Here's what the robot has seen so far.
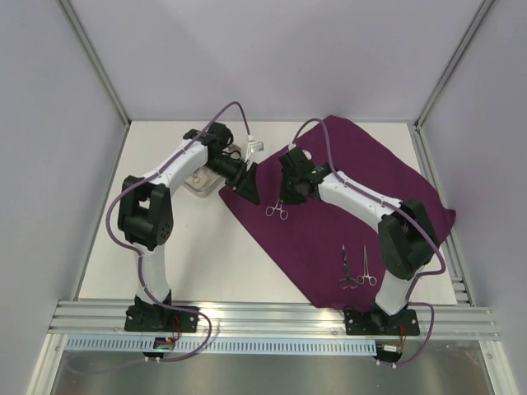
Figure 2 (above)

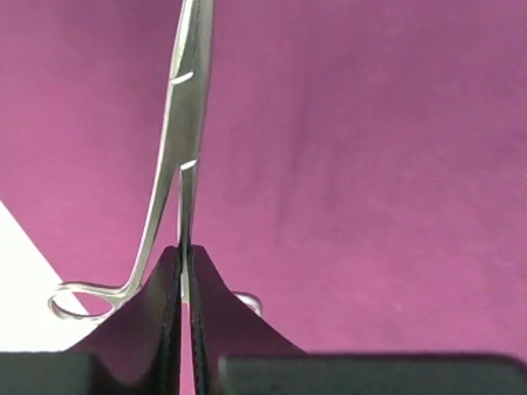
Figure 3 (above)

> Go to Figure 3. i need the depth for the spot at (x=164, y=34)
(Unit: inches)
8.2
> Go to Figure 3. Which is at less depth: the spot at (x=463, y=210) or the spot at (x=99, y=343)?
spot at (x=99, y=343)
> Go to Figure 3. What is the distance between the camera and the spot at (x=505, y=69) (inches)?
7.7
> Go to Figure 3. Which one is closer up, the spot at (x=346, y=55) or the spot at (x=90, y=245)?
spot at (x=346, y=55)
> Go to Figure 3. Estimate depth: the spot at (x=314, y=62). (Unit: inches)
8.0
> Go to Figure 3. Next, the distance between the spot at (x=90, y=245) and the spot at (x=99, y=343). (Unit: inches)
7.1
